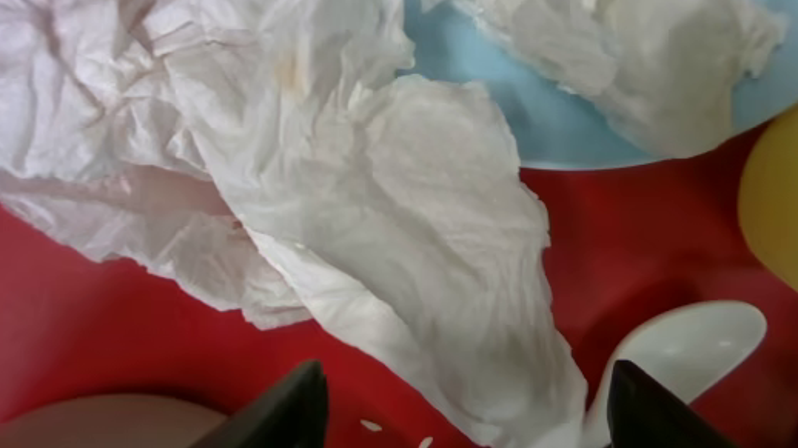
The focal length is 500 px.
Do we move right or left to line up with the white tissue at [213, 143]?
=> Left.
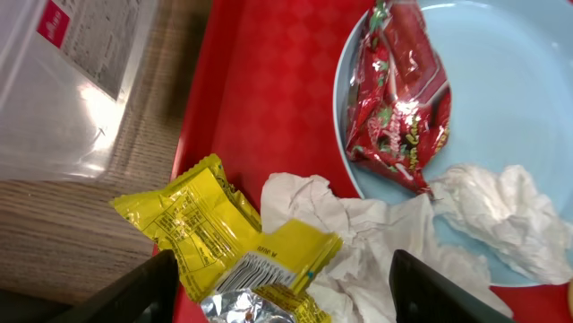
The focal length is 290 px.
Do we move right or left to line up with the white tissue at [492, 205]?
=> Right.
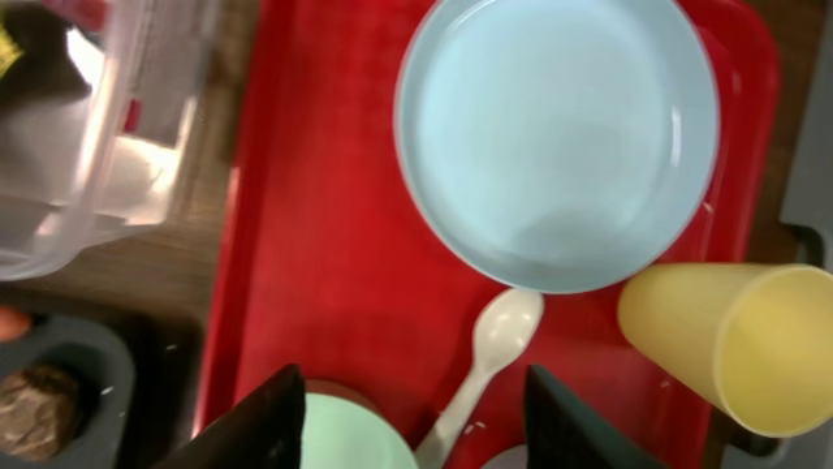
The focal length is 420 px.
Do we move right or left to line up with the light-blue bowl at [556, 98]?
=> Right.
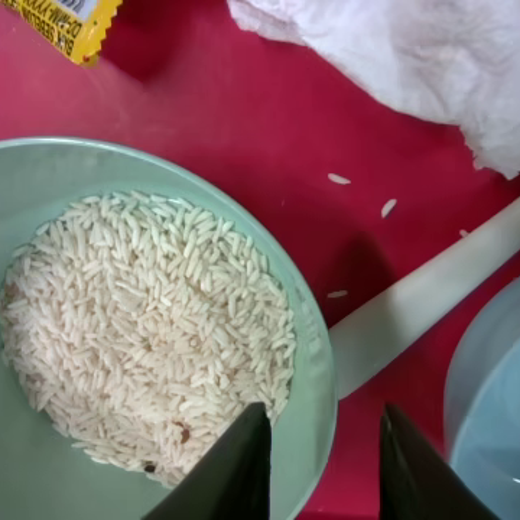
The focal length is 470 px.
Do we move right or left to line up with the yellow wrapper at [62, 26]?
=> Left.
